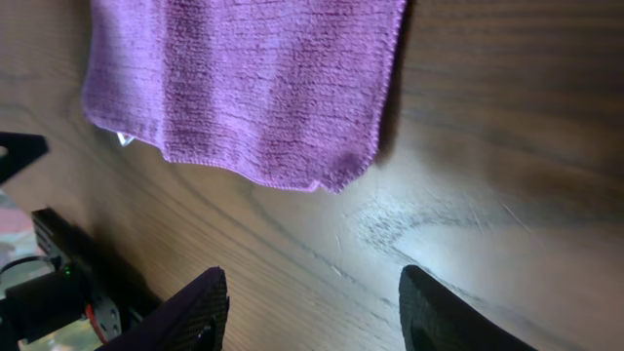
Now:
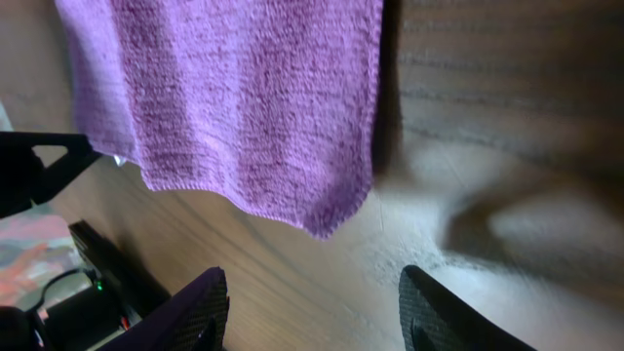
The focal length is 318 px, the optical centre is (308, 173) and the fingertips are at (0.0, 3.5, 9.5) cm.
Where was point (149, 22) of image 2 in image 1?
[194, 18]
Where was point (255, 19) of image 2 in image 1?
[300, 24]
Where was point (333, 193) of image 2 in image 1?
[342, 163]
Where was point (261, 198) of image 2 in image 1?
[275, 170]
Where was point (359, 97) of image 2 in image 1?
[374, 88]
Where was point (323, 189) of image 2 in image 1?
[333, 161]
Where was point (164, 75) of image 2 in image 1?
[198, 63]
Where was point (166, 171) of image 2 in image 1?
[185, 145]
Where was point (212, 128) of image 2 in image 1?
[237, 110]
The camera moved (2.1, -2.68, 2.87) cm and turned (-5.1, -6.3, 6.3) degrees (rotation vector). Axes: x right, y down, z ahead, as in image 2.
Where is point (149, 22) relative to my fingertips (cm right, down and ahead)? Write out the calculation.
Match in image 1: (194, 18)
Lens distortion: small
Without the rotation = (194, 18) rotated by (5.1, 6.3, -6.3) degrees = (210, 0)
Shift in x = 210 - 149 = 61 px
Pixels from centre = 210 - 308 = -98 px
Depth = (focal length * move right - pixels from centre * move ahead) / shift = (318 * 2.1 - (-98) * 2.87) / 61 = (667.8 - (-281.26)) / 61 = 949.06 / 61 = 15.6 cm
Right of the camera = (x - centre x) * depth / focal length = (149 - 308) * 15.6 / 318 = -7.8 cm
Down from the camera = (y - centre y) * depth / focal length = (22 - 173) * 15.6 / 318 = -7.4 cm
From the fingertips = (right, down, depth) - fingertips = (-7.8, -7.4, 15.6) - (0.0, 3.5, 9.5) = (-7.8, -10.9, 6.1) cm
Would the fingertips close on that exact spot? no
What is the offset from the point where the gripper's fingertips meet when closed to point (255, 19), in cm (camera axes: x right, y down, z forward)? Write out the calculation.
Match in image 1: (300, 24)
Lens distortion: small
Without the rotation = (300, 24) rotated by (5.1, 6.3, -6.3) degrees = (317, -12)
Shift in x = 317 - 255 = 62 px
Pixels from centre = 317 - 308 = 9 px
Depth = (focal length * move right - pixels from centre * move ahead) / shift = (318 * 2.1 - 9 * 2.87) / 62 = (667.8 - 25.83) / 62 = 641.97 / 62 = 10.4 cm
Right of the camera = (x - centre x) * depth / focal length = (255 - 308) * 10.4 / 318 = -1.7 cm
Down from the camera = (y - centre y) * depth / focal length = (19 - 173) * 10.4 / 318 = -5.0 cm
From the fingertips = (right, down, depth) - fingertips = (-1.7, -5.0, 10.4) - (0.0, 3.5, 9.5) = (-1.7, -8.5, 0.9) cm
Would the fingertips close on that exact spot? no
